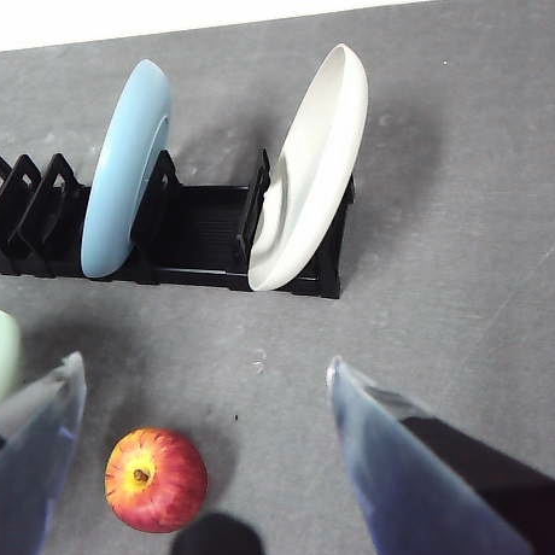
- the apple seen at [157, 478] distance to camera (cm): 37
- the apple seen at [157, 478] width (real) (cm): 7
